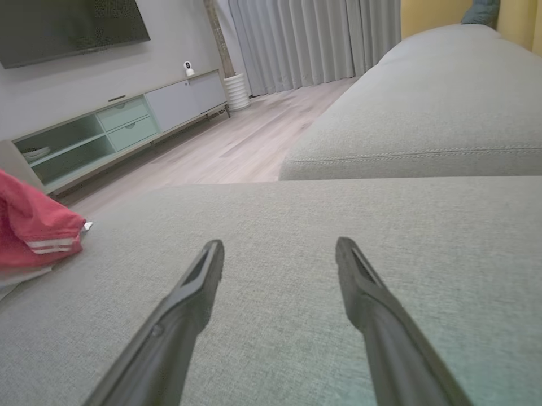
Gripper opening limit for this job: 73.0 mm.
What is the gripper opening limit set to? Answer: 73.0 mm
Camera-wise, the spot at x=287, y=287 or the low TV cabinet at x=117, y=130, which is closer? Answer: spot at x=287, y=287
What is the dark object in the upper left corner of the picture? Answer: It is a flat-screen TV mounted on the wall.
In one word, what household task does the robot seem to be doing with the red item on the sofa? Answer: Tidying
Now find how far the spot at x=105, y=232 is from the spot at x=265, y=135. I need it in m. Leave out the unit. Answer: 1.80
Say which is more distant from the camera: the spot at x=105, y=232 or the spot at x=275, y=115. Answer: spot at x=275, y=115
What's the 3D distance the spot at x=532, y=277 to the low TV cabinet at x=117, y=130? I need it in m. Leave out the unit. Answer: 2.40
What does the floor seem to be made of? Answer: Light wood or wood-look planks
